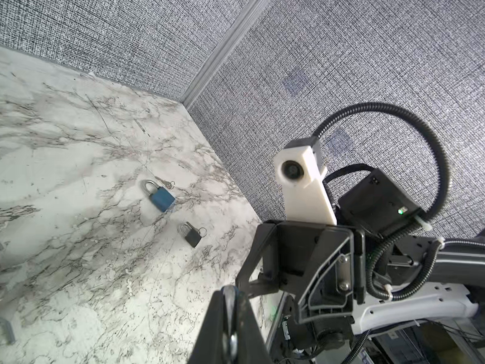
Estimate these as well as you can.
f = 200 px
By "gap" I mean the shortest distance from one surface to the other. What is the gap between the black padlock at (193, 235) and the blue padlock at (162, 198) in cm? 5
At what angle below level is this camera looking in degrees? 23
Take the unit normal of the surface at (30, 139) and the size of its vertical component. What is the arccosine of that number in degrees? 0
